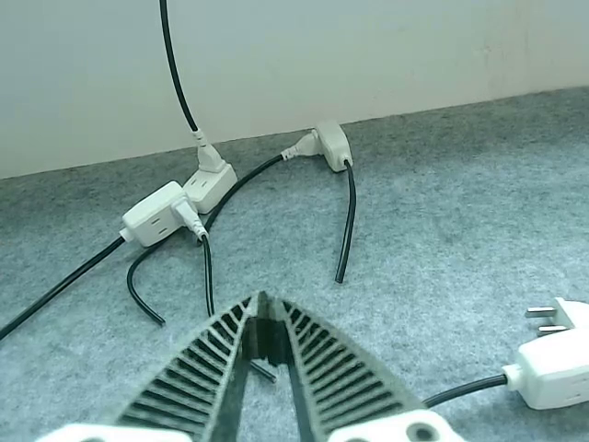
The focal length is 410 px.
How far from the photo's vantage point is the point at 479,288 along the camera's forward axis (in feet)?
0.814

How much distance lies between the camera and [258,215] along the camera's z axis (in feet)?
1.110

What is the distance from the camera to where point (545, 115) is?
39.4 cm

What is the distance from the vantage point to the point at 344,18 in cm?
38.1

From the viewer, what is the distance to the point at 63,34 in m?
0.375

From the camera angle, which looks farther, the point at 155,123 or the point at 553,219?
the point at 155,123

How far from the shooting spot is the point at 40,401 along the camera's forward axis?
23.1 cm

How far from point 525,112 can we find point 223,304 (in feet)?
1.109

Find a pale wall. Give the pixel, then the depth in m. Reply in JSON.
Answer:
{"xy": [367, 55], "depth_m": 0.403}

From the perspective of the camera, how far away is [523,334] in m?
0.221

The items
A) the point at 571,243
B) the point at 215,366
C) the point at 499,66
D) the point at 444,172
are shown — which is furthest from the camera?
the point at 499,66

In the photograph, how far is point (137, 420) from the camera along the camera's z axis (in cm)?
8.2

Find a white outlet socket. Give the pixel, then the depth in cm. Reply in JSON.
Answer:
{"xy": [155, 213], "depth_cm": 30.5}

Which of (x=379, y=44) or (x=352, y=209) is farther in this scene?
(x=379, y=44)

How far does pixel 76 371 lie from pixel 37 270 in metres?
0.120

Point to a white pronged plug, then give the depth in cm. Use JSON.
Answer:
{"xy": [552, 364], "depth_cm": 17.9}

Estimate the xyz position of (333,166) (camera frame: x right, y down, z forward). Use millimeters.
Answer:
(25, -49, 363)

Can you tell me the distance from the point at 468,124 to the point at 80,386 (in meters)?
0.378

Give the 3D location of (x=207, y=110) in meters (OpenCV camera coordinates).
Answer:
(-0.100, -0.115, 0.427)

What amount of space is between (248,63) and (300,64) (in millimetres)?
51
